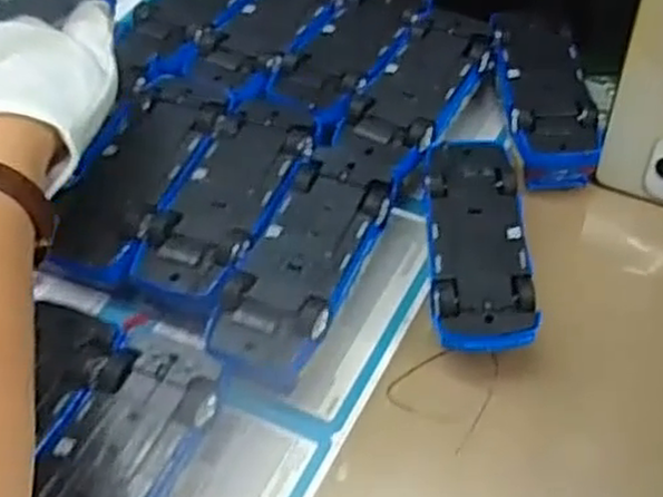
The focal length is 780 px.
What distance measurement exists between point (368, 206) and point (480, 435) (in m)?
0.131

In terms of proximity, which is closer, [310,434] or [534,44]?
[310,434]

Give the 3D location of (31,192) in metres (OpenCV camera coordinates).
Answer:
(-0.122, -0.023, 0.365)

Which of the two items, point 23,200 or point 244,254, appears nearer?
point 23,200

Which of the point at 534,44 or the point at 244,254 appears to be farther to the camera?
the point at 534,44

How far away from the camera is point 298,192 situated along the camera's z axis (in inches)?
16.72

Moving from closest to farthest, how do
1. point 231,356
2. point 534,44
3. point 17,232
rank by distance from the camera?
1. point 17,232
2. point 231,356
3. point 534,44

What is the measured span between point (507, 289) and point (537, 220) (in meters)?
0.085

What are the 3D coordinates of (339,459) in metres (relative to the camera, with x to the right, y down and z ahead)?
(0.006, 0.101, 0.380)

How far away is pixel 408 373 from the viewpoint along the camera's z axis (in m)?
0.401

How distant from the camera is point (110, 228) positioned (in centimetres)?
43.2

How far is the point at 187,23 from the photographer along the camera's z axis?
0.521 metres

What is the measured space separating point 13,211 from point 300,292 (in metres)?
0.124

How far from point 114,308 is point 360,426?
0.148 meters

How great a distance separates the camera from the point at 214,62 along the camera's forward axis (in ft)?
1.632

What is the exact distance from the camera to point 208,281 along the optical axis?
403 mm

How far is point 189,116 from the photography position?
0.468 metres

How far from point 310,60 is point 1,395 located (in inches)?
10.62

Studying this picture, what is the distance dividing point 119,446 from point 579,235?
0.851 ft

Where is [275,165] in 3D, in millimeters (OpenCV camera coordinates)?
(-27, -44, 438)

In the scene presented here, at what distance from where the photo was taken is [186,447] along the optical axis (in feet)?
1.179

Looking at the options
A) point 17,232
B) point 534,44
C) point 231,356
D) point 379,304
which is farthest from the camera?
point 534,44

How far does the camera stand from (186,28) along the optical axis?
517 millimetres
